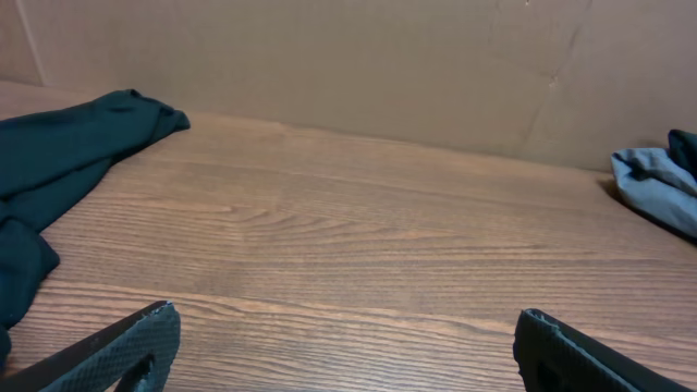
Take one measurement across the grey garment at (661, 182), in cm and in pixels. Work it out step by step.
Physical size ≈ 9.1 cm
Opposite edges: (646, 212), (673, 160)
Apparent size = √((673 - 646)² + (212 - 160)²) = 59 px
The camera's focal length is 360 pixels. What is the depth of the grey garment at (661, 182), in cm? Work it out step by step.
Depth = focal length × physical size / apparent size = 360 × 9.1 / 59 = 55.5 cm
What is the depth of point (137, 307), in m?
0.26
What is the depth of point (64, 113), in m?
0.43
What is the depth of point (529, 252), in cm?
41.3
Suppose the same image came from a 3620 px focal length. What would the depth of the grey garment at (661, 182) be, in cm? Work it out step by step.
Depth = focal length × physical size / apparent size = 3620 × 9.1 / 59 = 558.3 cm
